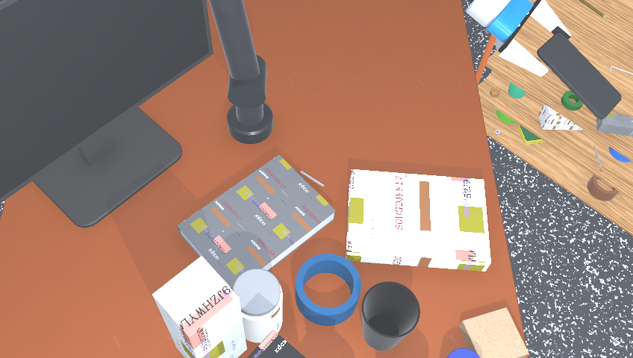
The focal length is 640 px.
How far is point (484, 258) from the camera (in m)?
1.004
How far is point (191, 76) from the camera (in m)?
1.213
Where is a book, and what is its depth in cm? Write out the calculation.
Position in the image: (257, 221)
Opposite edges: (231, 188), (284, 257)
Span in pixels = √((284 − 231)² + (257 − 188)²) = 87 px
Real span ≈ 14.7 cm
Depth = focal length × real span ÷ span in pixels = 640 × 14.7 ÷ 87 = 108.1 cm
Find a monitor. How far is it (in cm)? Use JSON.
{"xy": [88, 90], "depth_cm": 95.3}
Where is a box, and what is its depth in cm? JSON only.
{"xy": [202, 313], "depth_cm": 75.1}
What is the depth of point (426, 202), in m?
1.053
